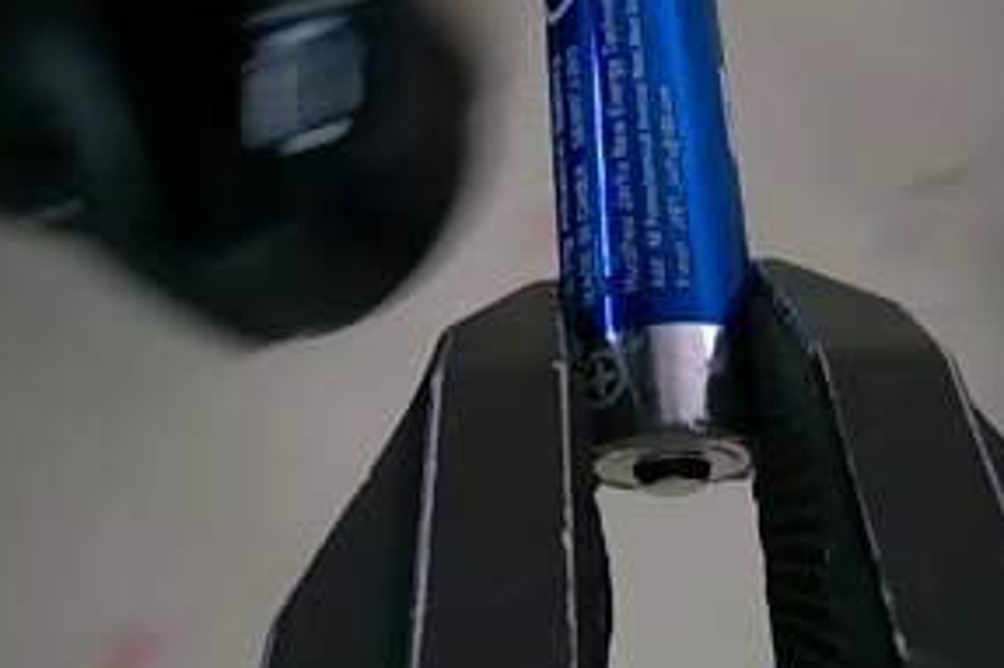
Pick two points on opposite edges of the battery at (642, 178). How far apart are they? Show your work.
Physical size ≈ 1.4 cm
Edge pixels: (552, 183), (734, 173)
Apparent size = √((734 - 552)² + (183 - 173)²) = 182 px
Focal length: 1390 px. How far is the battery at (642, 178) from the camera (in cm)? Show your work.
Distance = focal length · physical size / apparent size = 1390 · 1.4 / 182 = 10.7 cm
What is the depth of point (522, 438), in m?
0.074
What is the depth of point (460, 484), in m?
0.071
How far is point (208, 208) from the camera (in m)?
0.186
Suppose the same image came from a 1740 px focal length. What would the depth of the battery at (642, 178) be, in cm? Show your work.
Distance = focal length · physical size / apparent size = 1740 · 1.4 / 182 = 13.4 cm
